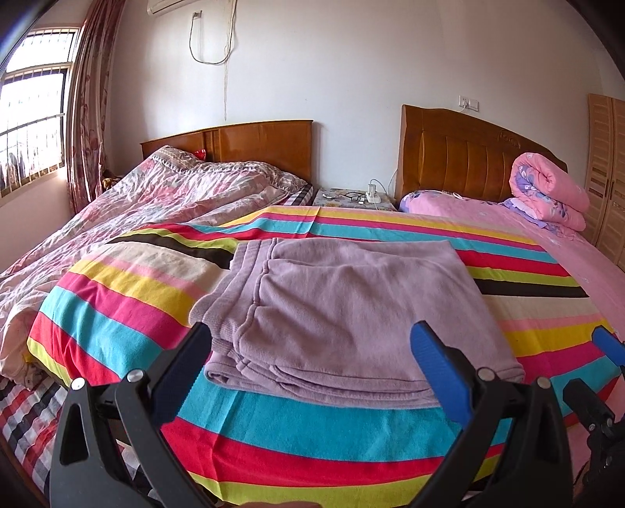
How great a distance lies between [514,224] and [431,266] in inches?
46.62

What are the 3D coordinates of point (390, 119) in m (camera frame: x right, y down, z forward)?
(0.544, -0.957, 1.420)

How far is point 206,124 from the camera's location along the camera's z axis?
156.2 cm

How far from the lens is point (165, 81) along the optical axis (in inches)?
53.05

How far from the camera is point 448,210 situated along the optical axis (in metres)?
1.058

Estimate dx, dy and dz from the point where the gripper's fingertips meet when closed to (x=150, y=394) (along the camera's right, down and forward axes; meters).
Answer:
(-0.053, 0.010, -0.074)

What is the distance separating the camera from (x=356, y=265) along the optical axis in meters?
0.304

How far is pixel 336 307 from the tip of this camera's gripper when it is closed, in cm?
11.4

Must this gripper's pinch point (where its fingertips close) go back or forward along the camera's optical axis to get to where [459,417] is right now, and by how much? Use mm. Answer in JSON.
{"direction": "back", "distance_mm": 74}

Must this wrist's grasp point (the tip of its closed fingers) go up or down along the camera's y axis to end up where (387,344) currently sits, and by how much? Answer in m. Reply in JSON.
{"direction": "down", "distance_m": 0.046}

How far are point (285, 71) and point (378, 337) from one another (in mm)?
1795

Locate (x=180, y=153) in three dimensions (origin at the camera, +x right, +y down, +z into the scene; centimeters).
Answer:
(-98.0, -77.3, 149.0)

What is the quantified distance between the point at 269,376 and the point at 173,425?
0.112 meters

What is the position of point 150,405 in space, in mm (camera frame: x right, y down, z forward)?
(-52, 48, 54)

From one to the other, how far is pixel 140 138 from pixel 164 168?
72.2 centimetres

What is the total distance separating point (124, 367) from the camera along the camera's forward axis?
18.9cm

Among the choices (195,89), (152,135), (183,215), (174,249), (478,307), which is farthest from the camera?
(152,135)

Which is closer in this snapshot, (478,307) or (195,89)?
(478,307)

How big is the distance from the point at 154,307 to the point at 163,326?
0.116 ft

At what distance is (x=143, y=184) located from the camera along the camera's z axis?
1.311 m

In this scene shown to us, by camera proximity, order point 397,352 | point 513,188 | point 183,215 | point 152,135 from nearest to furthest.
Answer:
point 397,352 < point 183,215 < point 513,188 < point 152,135

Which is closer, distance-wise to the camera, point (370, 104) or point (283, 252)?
point (283, 252)

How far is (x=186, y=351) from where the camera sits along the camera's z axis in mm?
83

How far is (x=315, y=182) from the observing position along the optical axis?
171.9cm

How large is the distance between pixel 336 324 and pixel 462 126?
1753mm

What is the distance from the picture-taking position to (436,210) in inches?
41.91

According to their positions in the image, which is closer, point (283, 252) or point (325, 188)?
point (283, 252)
